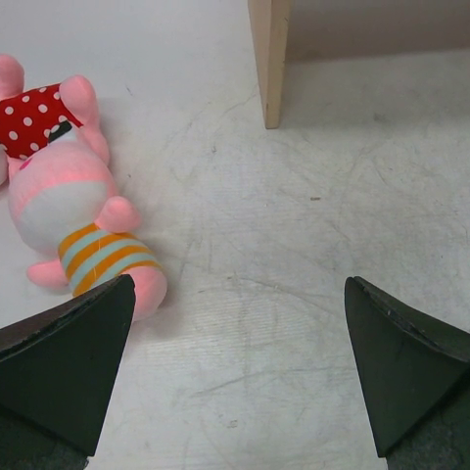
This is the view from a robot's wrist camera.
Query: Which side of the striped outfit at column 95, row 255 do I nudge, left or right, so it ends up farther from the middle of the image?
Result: Right.
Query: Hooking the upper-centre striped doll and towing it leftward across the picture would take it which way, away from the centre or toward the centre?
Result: Away from the centre.
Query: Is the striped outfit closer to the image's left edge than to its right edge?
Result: Yes.
